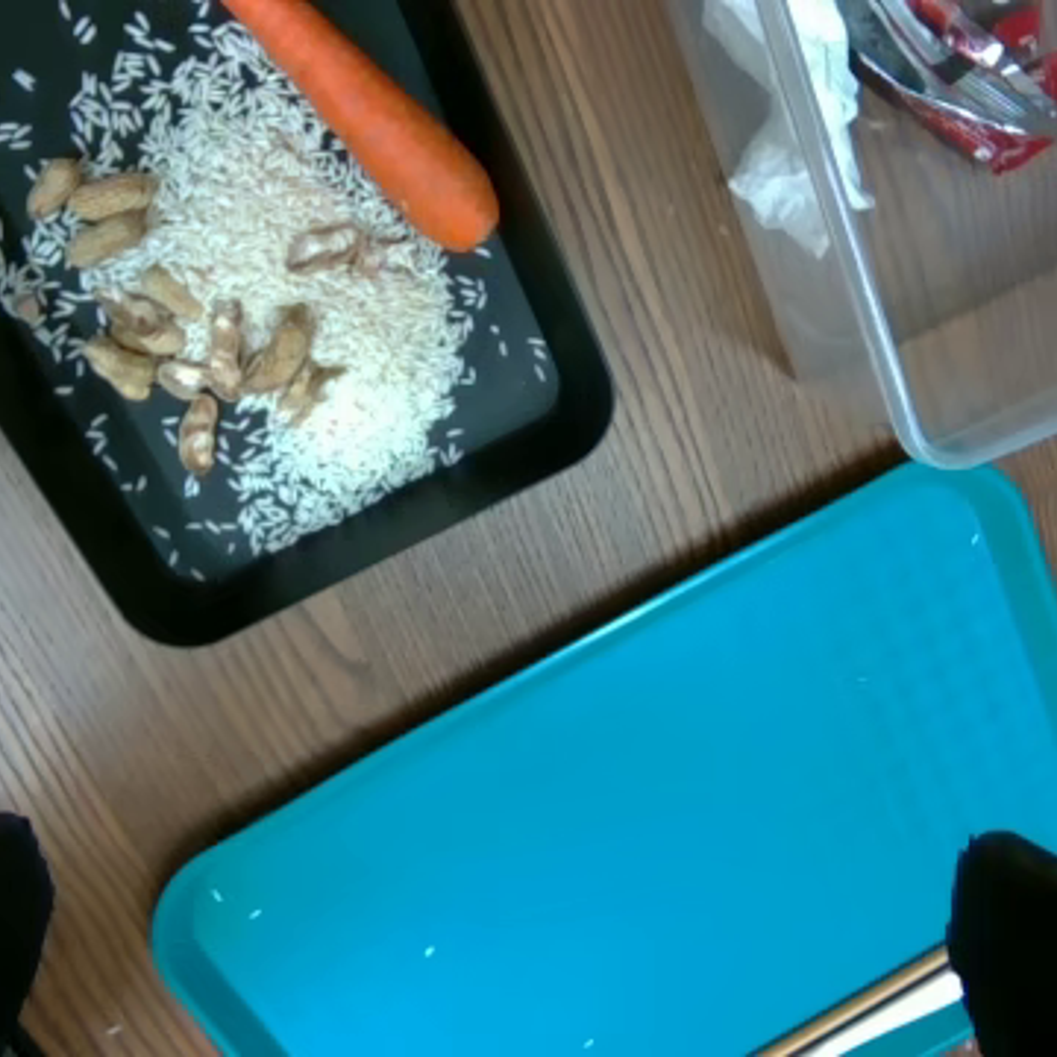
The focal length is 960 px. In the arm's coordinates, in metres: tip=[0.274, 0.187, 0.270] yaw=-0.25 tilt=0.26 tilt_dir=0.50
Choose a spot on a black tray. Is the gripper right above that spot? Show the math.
Black tray: pixel (189, 585)
Going straight down, the gripper lands at: (360, 423)
Offset right in the image ≈ -0.066 m
Offset up in the image ≈ -0.060 m
Image right, in the arm's axes = (cos(yaw), sin(yaw)) = (cos(-0.25), sin(-0.25)) = (0.969, -0.247)
Image up, in the arm's axes = (-sin(yaw), cos(yaw)) = (0.247, 0.969)
Move = offset right · image right + offset up · image up = -0.066 · (0.969, -0.247) + (-0.060) · (0.247, 0.969) = (-0.079, -0.042) m
Target = tip + move = (0.274, 0.187) + (-0.079, -0.042) = (0.195, 0.145) m
Distance to move = √((-0.079)² + (-0.042)²) = 0.089 m
Lined up (within 0.02 m)? 0.089 ≥ 0.02, so no
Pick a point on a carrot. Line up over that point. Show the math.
Carrot: pixel (412, 157)
Going straight down, the gripper lands at: (360, 423)
Offset right in the image ≈ 0.018 m
Offset up in the image ≈ 0.090 m
Image right, in the arm's axes = (cos(yaw), sin(yaw)) = (cos(-0.25), sin(-0.25)) = (0.969, -0.247)
Image up, in the arm's axes = (-sin(yaw), cos(yaw)) = (0.247, 0.969)
Move = offset right · image right + offset up · image up = 0.018 · (0.969, -0.247) + 0.090 · (0.247, 0.969) = (0.040, 0.083) m
Target = tip + move = (0.274, 0.187) + (0.040, 0.083) = (0.314, 0.270) m
Distance to move = √(0.040² + 0.083²) = 0.092 m
Lined up already (within 0.02 m)? 0.092 ≥ 0.02, so no
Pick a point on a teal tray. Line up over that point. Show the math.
Teal tray: pixel (626, 867)
Going straight down, the gripper lands at: (360, 423)
Offset right in the image ≈ 0.112 m
Offset up in the image ≈ -0.206 m
Image right, in the arm's axes = (cos(yaw), sin(yaw)) = (cos(-0.25), sin(-0.25)) = (0.969, -0.247)
Image up, in the arm's axes = (-sin(yaw), cos(yaw)) = (0.247, 0.969)
Move = offset right · image right + offset up · image up = 0.112 · (0.969, -0.247) + (-0.206) · (0.247, 0.969) = (0.058, -0.227) m
Target = tip + move = (0.274, 0.187) + (0.058, -0.227) = (0.332, -0.040) m
Distance to move = √(0.058² + (-0.227)²) = 0.234 m
Lined up already (within 0.02 m)? 0.234 ≥ 0.02, so no
